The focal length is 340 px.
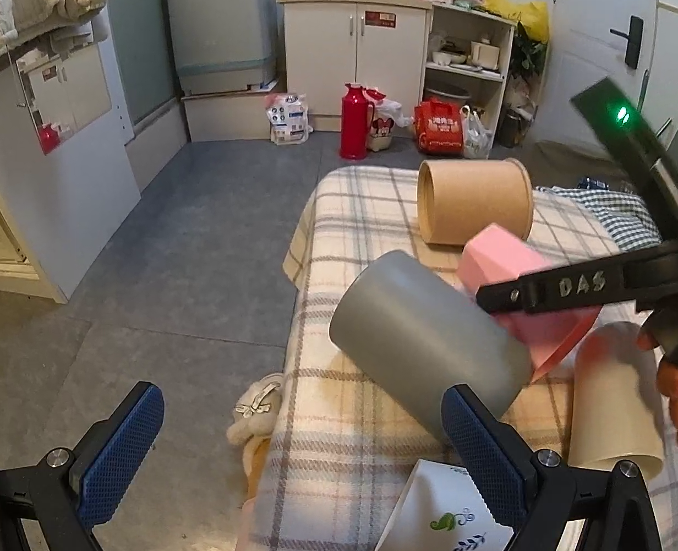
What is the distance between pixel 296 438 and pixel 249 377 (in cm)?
62.1

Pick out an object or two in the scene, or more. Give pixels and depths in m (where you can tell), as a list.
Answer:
- grey cup (424, 343): 0.157 m
- slipper (254, 408)
- cream cup (613, 408)
- pink cup (496, 259): 0.201 m
- brown paper cup (476, 202): 0.251 m
- white leaf-print paper cup (441, 529): 0.101 m

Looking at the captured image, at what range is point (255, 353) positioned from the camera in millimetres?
797

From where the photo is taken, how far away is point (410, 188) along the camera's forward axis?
0.369 meters

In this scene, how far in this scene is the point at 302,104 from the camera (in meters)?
1.533

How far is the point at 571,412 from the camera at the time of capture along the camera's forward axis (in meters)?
0.189

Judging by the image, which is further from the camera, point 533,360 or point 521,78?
point 521,78

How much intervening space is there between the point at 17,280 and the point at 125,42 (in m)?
1.062

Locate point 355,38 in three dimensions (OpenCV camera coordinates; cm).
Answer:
(11.7, -116.8, 137.9)

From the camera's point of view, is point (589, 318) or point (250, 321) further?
point (250, 321)

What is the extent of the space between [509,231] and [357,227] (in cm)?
13.8

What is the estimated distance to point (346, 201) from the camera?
34.2 cm

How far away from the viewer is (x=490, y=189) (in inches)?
9.77

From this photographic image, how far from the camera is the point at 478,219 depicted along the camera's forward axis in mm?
256

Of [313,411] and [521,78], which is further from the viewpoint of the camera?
[521,78]

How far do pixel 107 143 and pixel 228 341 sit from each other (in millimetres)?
891

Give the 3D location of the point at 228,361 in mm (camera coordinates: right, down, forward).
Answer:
(-267, 210, 772)

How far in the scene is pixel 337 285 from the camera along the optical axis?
25.9 centimetres
